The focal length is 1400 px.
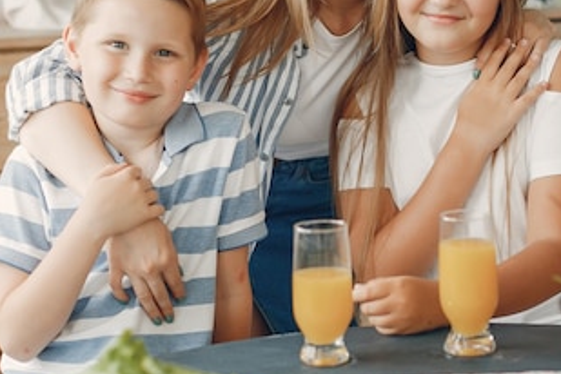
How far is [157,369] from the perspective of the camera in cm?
111

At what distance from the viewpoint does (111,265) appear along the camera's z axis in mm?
1746

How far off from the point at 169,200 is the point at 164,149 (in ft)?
0.23

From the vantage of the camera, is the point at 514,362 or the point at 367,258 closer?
the point at 514,362

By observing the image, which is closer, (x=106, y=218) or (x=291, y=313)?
(x=106, y=218)

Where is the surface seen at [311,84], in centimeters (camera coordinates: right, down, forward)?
(5, -17, 235)

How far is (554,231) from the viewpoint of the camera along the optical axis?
1.94 m

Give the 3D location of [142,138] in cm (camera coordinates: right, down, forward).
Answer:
(-18, -6, 187)

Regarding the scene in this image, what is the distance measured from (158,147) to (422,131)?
0.46 meters

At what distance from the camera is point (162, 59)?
1.80 metres

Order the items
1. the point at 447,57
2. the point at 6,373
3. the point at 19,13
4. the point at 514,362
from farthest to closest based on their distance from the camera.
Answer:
the point at 19,13 → the point at 447,57 → the point at 6,373 → the point at 514,362

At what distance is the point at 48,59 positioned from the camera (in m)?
2.10

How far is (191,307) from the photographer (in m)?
1.82

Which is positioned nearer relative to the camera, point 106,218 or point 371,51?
point 106,218

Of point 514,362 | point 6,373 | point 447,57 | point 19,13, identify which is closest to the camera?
point 514,362

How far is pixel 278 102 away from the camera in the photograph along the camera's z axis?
2311 mm

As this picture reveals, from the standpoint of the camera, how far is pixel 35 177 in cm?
184

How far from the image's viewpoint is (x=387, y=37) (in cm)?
217

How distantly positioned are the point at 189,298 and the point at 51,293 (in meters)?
0.21

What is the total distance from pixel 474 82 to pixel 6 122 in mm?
1180

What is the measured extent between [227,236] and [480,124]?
0.42 metres

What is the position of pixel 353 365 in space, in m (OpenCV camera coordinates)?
(0.08, 0.19, 1.50)

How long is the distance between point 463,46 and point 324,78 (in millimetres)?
321
